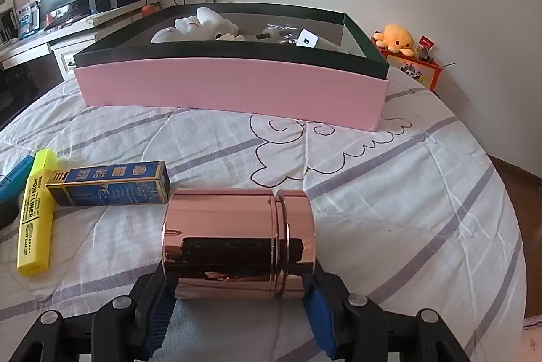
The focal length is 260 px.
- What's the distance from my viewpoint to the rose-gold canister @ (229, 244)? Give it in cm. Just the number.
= 8.5
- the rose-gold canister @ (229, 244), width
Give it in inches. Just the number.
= 2.1
